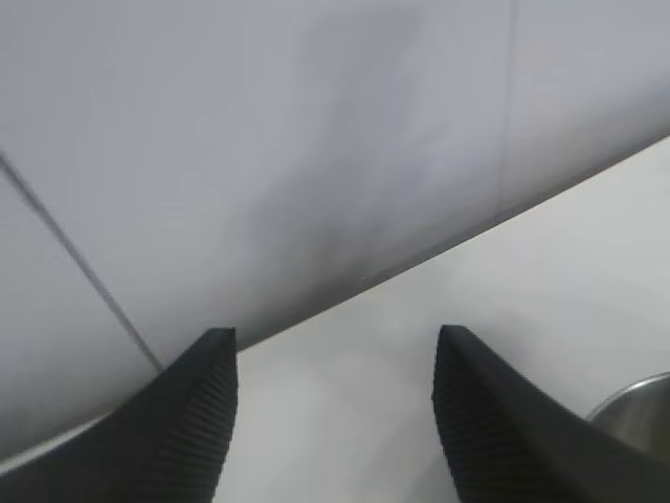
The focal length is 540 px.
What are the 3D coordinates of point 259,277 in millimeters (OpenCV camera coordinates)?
(-77, 38, 504)

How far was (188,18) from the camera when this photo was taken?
1.102 feet

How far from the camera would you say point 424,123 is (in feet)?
1.565

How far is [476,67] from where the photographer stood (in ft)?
1.529

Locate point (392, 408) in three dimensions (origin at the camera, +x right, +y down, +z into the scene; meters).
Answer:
(0.035, 0.118, 0.373)

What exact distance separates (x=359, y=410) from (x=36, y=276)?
25.8 cm

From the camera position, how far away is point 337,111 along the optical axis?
430 millimetres

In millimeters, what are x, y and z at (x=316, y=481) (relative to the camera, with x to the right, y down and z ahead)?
(-16, 154, 342)

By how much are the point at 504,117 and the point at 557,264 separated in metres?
0.153

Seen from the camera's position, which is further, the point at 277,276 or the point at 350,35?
the point at 277,276

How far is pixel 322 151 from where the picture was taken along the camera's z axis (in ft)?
1.467

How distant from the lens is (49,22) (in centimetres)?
30.6

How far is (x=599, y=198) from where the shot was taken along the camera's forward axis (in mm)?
504

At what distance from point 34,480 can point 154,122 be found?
1.100 ft

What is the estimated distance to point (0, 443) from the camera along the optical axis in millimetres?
479

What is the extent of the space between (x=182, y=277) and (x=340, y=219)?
0.150 m

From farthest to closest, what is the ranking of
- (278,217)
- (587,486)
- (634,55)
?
1. (634,55)
2. (278,217)
3. (587,486)

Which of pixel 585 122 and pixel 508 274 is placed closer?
pixel 508 274

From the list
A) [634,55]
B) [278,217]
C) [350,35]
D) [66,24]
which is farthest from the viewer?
[634,55]

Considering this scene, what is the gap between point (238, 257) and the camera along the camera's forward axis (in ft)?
1.567

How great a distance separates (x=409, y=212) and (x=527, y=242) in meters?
0.119

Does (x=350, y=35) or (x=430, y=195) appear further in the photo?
(x=430, y=195)

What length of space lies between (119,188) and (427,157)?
0.881 ft
